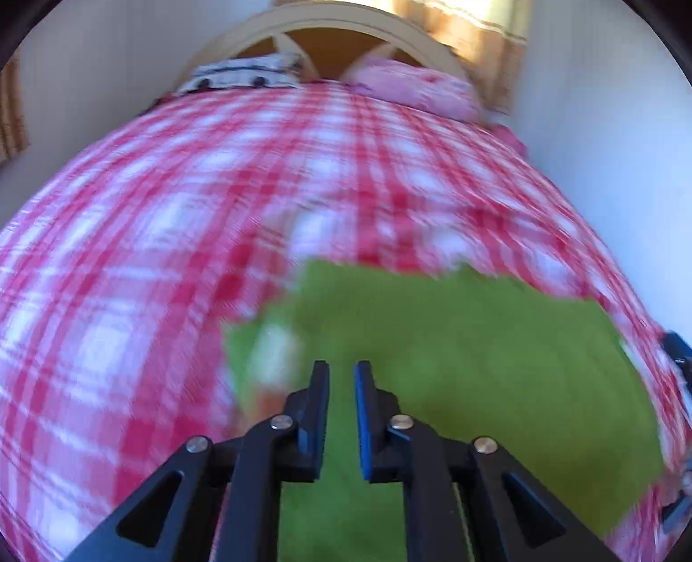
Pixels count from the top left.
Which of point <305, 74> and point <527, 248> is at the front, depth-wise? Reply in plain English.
Point <305, 74> and point <527, 248> differ in depth, and the closer of them is point <527, 248>.
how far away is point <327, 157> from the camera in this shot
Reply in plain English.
Point <327, 157> sits 16.2 inches from the camera.
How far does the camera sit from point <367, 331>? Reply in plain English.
Judging by eye, point <367, 331> is 6.8 inches from the camera.
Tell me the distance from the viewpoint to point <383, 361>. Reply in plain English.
Relative to the camera, point <383, 361> sits at a depth of 6.3 inches.
